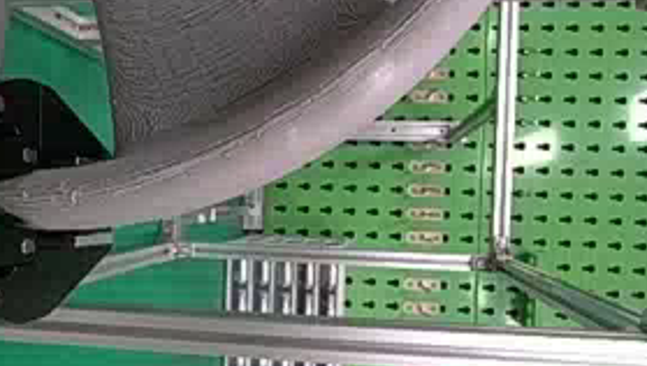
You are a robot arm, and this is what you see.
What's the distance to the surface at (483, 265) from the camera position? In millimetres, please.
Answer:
About 603 millimetres.
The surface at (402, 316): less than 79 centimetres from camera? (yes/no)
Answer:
no
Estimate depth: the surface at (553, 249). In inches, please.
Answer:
40.9 inches, roughly.
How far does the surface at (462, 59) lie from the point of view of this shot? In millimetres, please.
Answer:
That's 1072 millimetres.
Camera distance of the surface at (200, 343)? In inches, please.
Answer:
10.2 inches or so.
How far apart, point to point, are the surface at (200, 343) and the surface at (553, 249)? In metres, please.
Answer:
0.950 metres or so.
